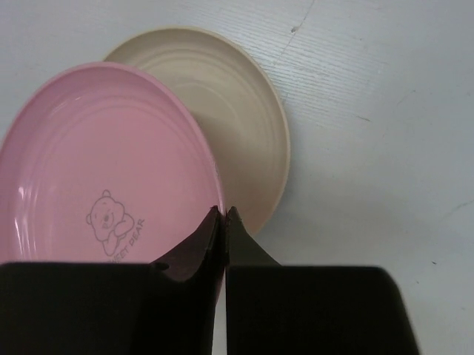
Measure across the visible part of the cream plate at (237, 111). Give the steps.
Actual size ≈ 17.1 cm
Edges: (154, 30), (284, 186)
Apparent size = sqrt((284 - 154)^2 + (186 - 30)^2) = 203 px
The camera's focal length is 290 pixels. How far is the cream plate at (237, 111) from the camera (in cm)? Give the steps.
Distance = focal length * actual size / apparent size = 290 * 17.1 / 203 = 24.4 cm
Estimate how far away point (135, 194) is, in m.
0.186
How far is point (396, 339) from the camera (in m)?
0.029
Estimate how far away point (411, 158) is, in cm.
24.4
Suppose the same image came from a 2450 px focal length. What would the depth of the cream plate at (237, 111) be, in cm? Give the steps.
Distance = focal length * actual size / apparent size = 2450 * 17.1 / 203 = 206.4 cm
